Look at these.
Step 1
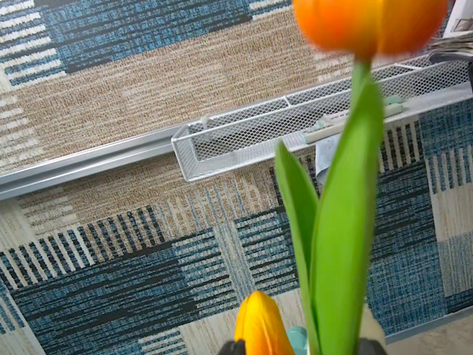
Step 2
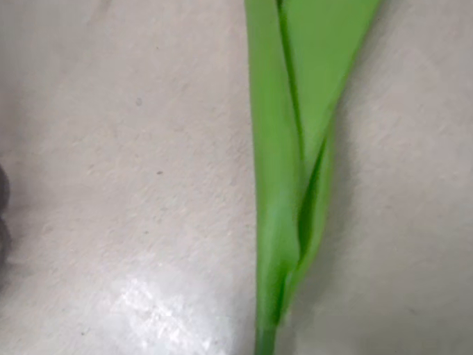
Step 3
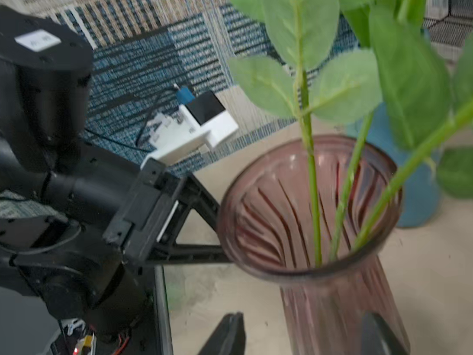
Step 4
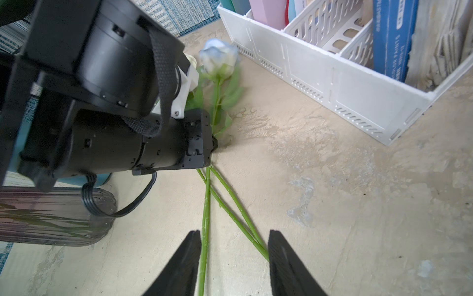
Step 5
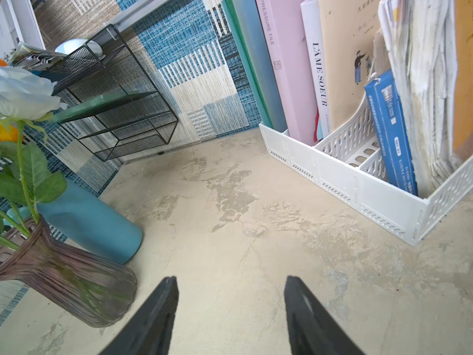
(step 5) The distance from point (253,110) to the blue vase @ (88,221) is 525 mm.
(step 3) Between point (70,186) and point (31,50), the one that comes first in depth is point (31,50).
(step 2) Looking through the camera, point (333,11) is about 99 mm away.
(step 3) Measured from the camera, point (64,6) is 527 mm away.
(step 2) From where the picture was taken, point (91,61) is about 138 mm away.
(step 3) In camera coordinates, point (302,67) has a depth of 124 mm.
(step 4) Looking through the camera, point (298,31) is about 230 mm away.
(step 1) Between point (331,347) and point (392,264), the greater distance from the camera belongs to point (392,264).
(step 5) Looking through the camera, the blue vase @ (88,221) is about 395 mm away.
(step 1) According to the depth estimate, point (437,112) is 450 mm from the camera.
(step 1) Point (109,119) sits 492 mm from the camera.
